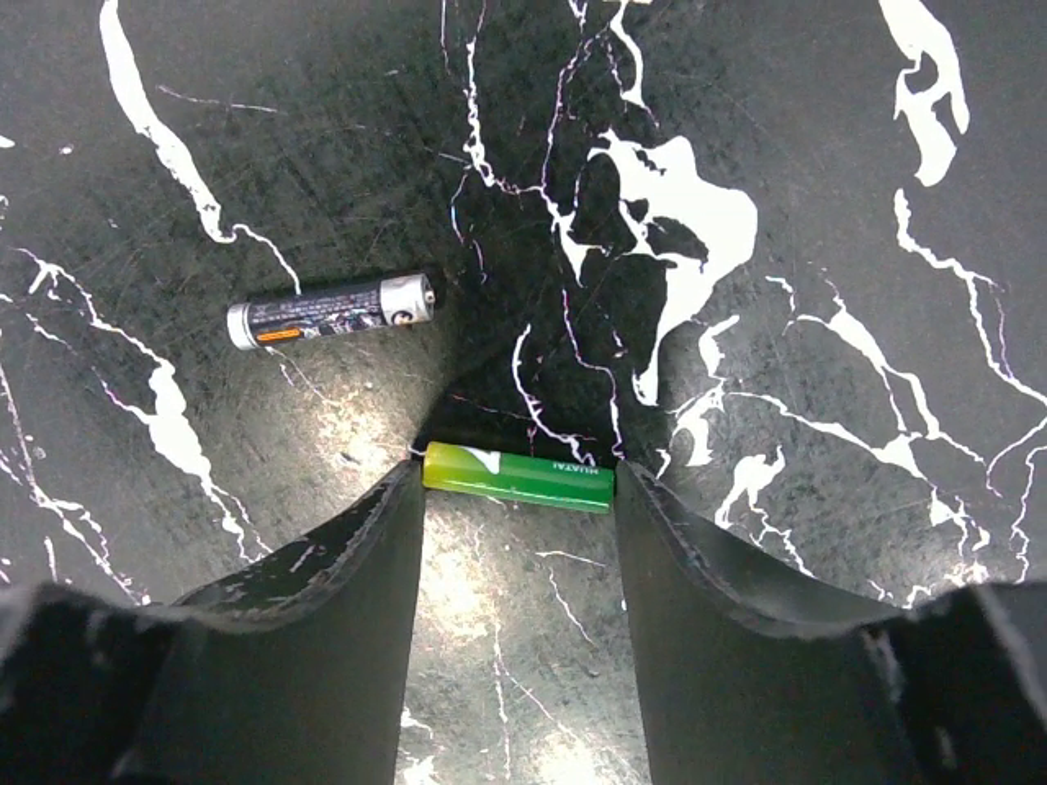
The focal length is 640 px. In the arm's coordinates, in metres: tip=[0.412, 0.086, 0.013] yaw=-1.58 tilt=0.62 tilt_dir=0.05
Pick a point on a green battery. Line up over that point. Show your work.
Green battery: pixel (467, 470)
Going straight down, the gripper lands at: (522, 482)
Error right in the picture ≈ -0.012 m
Error up in the picture ≈ 0.005 m
Picture right, in the arm's axes = (cos(yaw), sin(yaw)) = (cos(-1.58), sin(-1.58)) = (-0.009, -1.000)
Picture up, in the arm's axes = (-sin(yaw), cos(yaw)) = (1.000, -0.009)
Move = error right × picture right + error up × picture up = -0.012 × (-0.009, -1.000) + 0.005 × (1.000, -0.009) = (0.005, 0.012) m
Target = tip + move = (0.412, 0.086) + (0.005, 0.012) = (0.417, 0.098) m
Length of the move = √(0.005² + 0.012²) = 0.013 m
Already lined up (within 0.02 m)? 0.013 < 0.02, so yes
